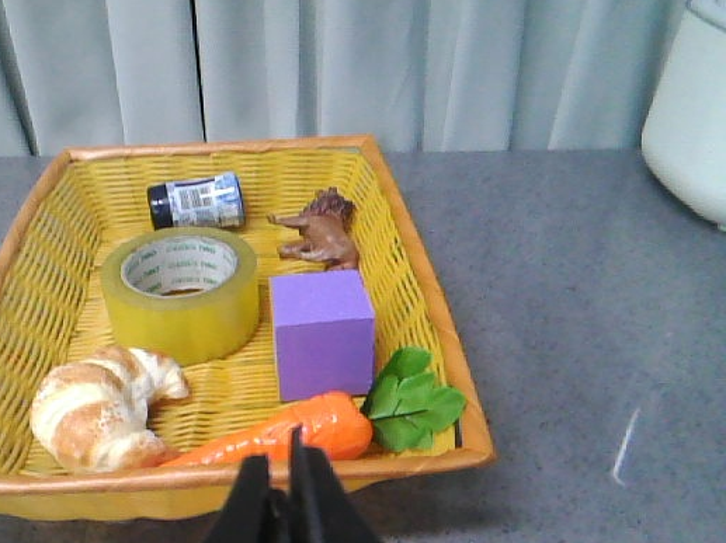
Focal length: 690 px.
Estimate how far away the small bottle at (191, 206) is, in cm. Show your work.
True span: about 7.7 cm
Edge pixels: (151, 213), (241, 198)
Apparent span = sqrt((241 - 151)^2 + (213 - 198)^2) = 91 px
Depth = focal length * true span / apparent span = 690 * 7.7 / 91 = 58.4 cm
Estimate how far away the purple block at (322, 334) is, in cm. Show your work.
True span: about 6.0 cm
Edge pixels: (274, 338), (373, 330)
Apparent span = sqrt((373 - 274)^2 + (338 - 330)^2) = 99 px
Depth = focal length * true span / apparent span = 690 * 6.0 / 99 = 41.8 cm
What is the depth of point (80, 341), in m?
0.505
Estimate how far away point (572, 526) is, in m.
0.379
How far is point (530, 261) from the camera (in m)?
0.590
